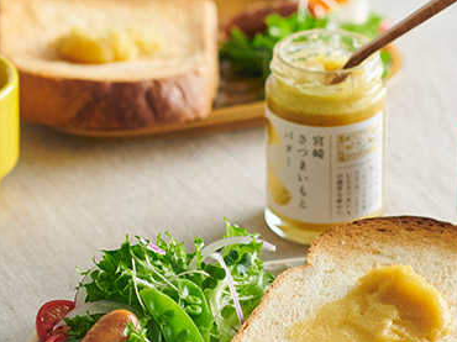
**Question:** Any idea how wide the sweet potato butter in jar at [322, 133] is?
**Answer:** 5.5 centimetres.

**Question:** Guess the length of the sweet potato butter in jar at [322, 133].
**Answer:** 9.9 centimetres.

